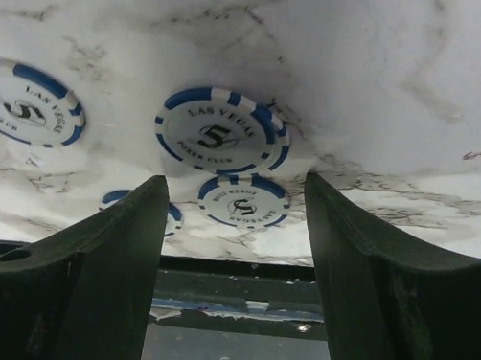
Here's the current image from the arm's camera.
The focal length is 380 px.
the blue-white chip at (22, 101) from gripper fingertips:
8.2cm
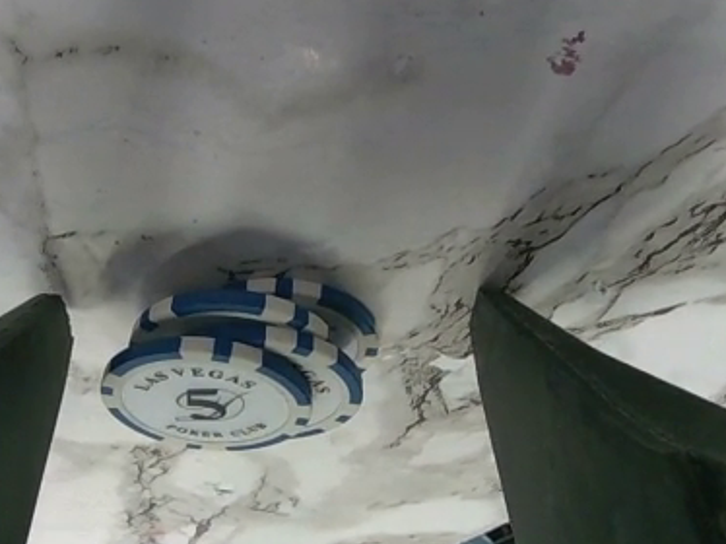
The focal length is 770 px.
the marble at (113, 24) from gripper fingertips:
6.7cm
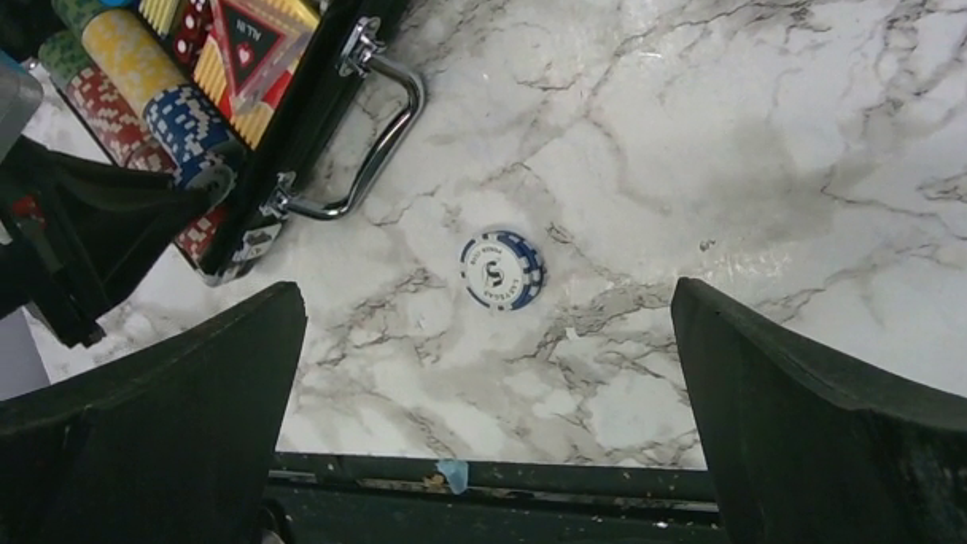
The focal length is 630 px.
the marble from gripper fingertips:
15.3cm
